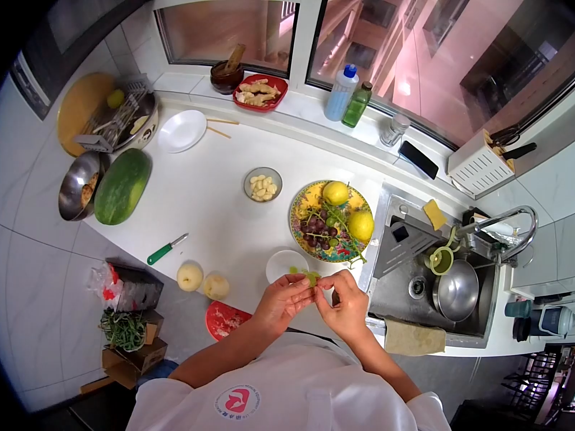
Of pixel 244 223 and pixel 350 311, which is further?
pixel 244 223

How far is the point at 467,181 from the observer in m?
0.60

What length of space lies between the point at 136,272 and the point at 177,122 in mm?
1061

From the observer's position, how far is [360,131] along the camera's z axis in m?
0.69

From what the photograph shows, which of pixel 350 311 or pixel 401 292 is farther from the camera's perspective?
pixel 401 292

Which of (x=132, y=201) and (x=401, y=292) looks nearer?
(x=132, y=201)

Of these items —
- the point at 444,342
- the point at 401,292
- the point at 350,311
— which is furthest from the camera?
the point at 401,292

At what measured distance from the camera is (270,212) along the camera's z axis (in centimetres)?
67.6

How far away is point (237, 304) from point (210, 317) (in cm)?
71.2

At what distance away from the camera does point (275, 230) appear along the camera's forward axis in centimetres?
65.4

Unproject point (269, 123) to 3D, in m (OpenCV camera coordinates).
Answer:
(-0.067, -0.324, 0.731)

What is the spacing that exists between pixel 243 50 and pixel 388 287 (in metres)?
1.07

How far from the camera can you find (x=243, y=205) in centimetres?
68.2

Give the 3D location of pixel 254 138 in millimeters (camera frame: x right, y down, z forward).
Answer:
(-131, -293, 799)

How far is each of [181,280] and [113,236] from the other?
0.47 meters

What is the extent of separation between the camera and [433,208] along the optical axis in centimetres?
71.8

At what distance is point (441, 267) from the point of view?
75.9 centimetres

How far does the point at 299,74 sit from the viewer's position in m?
0.64

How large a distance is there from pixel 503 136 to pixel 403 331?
2.390ft

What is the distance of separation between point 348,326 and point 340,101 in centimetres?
59.3

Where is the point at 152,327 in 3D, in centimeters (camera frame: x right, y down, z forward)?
(-91.4, 71.2, 111.5)

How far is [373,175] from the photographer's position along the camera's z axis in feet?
2.46

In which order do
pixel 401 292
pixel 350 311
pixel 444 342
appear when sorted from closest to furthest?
pixel 350 311
pixel 444 342
pixel 401 292
